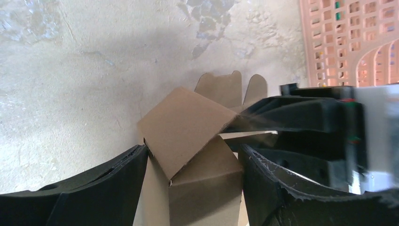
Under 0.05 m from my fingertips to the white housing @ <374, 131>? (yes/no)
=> No
